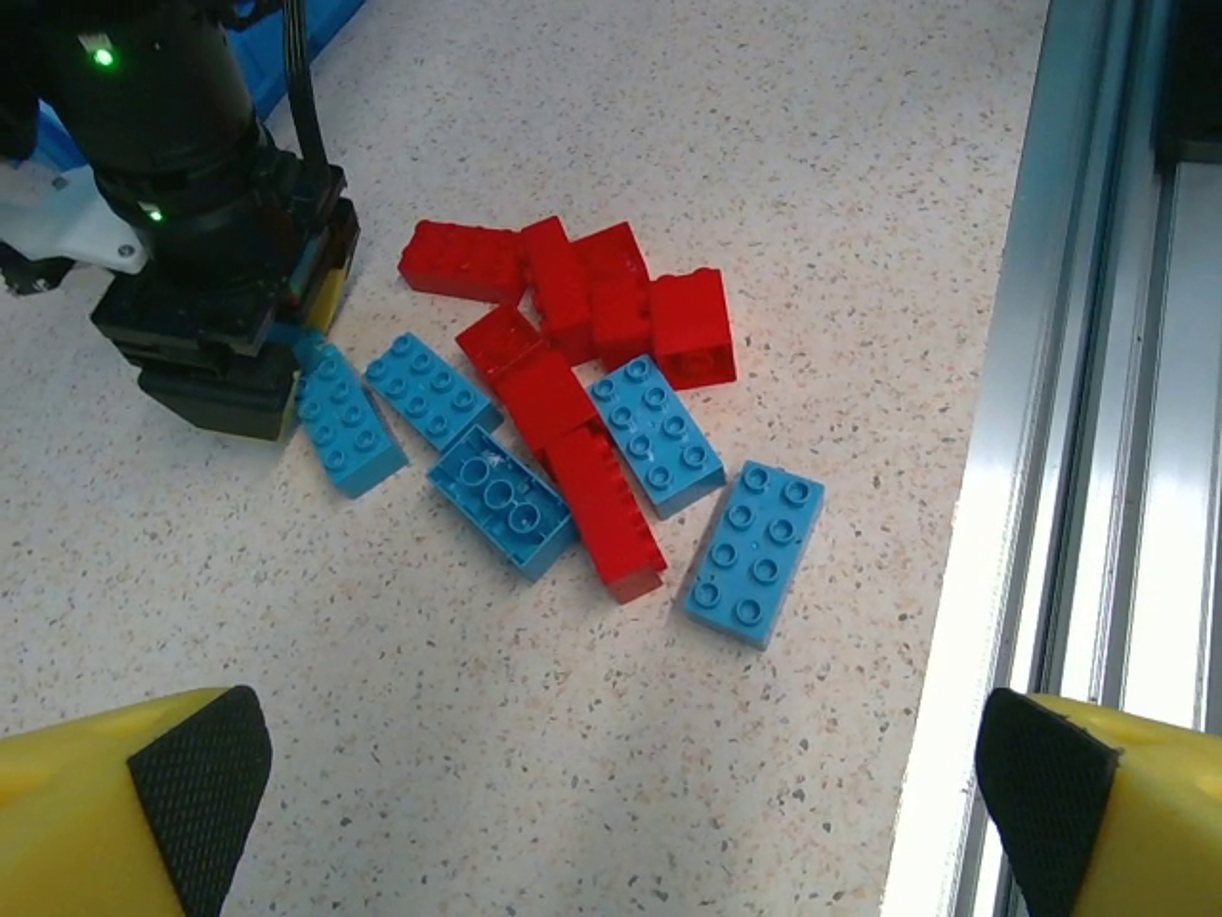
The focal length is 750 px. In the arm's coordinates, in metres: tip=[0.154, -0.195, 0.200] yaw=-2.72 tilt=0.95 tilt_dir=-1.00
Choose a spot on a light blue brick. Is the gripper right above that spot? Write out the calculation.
Light blue brick: at (358, 449)
Spot straight below the gripper: (738, 792)
Offset right in the image ≈ -0.158 m
Offset up in the image ≈ 0.140 m
Image right, in the arm's axes = (cos(yaw), sin(yaw)) = (cos(-2.72), sin(-2.72)) = (-0.912, -0.409)
Image up, in the arm's axes = (-sin(yaw), cos(yaw)) = (0.409, -0.912)
Move = offset right × image right + offset up × image up = -0.158 × (-0.912, -0.409) + 0.140 × (0.409, -0.912) = (0.201, -0.063) m
Goal = tip + move = (0.154, -0.195) + (0.201, -0.063) = (0.355, -0.258) m
Distance to move = √(0.201² + (-0.063)²) = 0.211 m
Lined up (within 0.02 m)? 0.211 ≥ 0.02, so no
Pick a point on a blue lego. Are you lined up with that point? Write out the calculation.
Blue lego: at (520, 514)
Spot straight below the gripper: (738, 792)
Offset right in the image ≈ -0.078 m
Offset up in the image ≈ 0.102 m
Image right, in the arm's axes = (cos(yaw), sin(yaw)) = (cos(-2.72), sin(-2.72)) = (-0.912, -0.409)
Image up, in the arm's axes = (-sin(yaw), cos(yaw)) = (0.409, -0.912)
Move = offset right × image right + offset up × image up = -0.078 × (-0.912, -0.409) + 0.102 × (0.409, -0.912) = (0.113, -0.061) m
Goal = tip + move = (0.154, -0.195) + (0.113, -0.061) = (0.267, -0.256) m
Distance to move = √(0.113² + (-0.061)²) = 0.128 m
Lined up (within 0.02 m)? 0.128 ≥ 0.02, so no
